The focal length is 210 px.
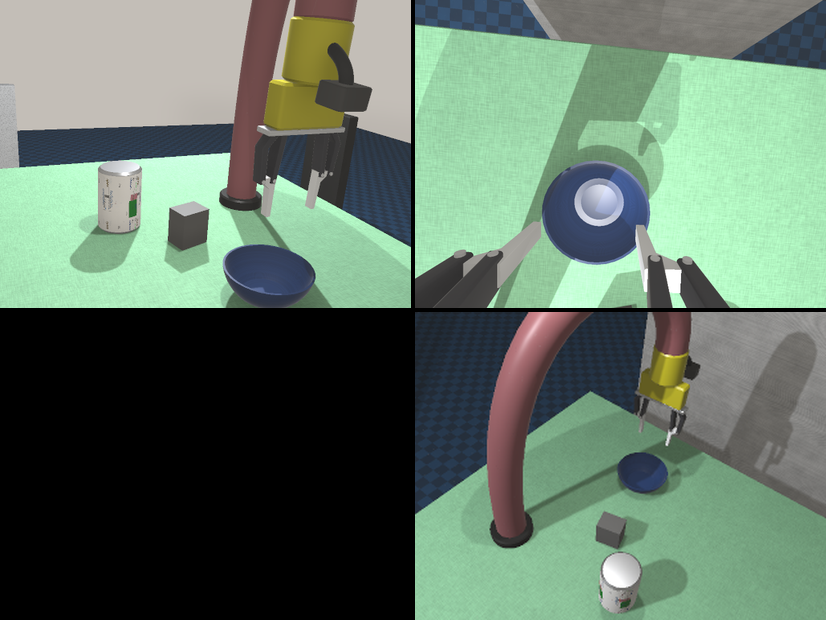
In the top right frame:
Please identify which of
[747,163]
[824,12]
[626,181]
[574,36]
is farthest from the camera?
[824,12]

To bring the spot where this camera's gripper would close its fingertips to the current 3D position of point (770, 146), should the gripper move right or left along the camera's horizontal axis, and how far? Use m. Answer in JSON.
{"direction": "right", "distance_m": 0.222}

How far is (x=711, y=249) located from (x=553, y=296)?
9.07 inches

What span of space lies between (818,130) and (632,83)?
0.255 m

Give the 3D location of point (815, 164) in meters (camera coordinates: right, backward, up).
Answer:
(0.264, -0.282, -0.014)

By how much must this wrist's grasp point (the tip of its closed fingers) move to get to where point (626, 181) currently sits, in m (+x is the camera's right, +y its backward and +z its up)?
(0.029, -0.117, 0.018)

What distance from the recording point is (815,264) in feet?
0.974

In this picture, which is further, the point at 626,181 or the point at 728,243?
the point at 728,243

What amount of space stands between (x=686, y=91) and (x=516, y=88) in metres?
0.217

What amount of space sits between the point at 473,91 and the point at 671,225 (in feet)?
1.027

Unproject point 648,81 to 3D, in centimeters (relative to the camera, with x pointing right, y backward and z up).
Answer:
(3.6, -26.6, 9.3)

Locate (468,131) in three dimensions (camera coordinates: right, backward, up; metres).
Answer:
(-0.197, -0.268, 0.029)

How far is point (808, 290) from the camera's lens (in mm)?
301

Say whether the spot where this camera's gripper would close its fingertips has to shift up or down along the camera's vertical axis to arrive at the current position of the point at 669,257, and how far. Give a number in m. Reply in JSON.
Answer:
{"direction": "down", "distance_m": 0.091}

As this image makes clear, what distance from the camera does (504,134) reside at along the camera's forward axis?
0.884ft

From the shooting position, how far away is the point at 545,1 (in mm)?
698

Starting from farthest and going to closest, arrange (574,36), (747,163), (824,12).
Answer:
(824,12), (574,36), (747,163)

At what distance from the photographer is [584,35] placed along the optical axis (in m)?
0.922

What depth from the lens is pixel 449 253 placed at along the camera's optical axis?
11.18 inches

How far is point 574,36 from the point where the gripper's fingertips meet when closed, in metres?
1.011

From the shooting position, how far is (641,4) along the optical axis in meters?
0.666

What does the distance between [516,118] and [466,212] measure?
0.144 meters

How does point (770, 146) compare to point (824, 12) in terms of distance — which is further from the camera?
point (824, 12)

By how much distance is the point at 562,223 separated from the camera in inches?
10.24

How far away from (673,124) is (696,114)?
3.3 cm

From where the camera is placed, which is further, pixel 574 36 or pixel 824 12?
pixel 824 12

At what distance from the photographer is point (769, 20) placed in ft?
2.246
